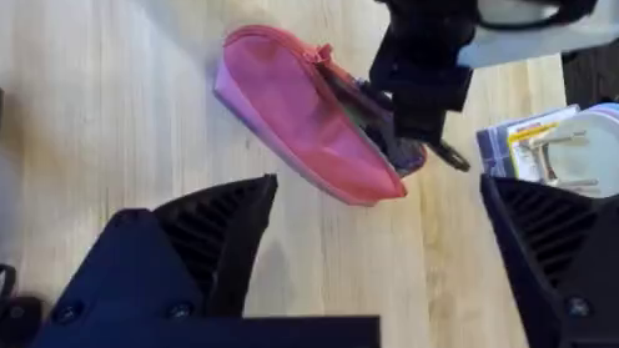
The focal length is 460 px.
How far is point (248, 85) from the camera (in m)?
0.43
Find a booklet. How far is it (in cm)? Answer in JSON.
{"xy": [528, 157], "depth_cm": 62.7}
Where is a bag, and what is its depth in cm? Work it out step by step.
Location: (293, 115)
Endpoints: (230, 34), (406, 193)
Size in pixels = √((406 - 230)² + (193 - 34)²) = 237 px
Physical size ≈ 22.9 cm
Distance from the camera = focal length · physical size / size in pixels = 460 · 22.9 / 237 = 44.4 cm
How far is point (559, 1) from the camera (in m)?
0.23
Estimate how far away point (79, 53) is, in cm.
40.0
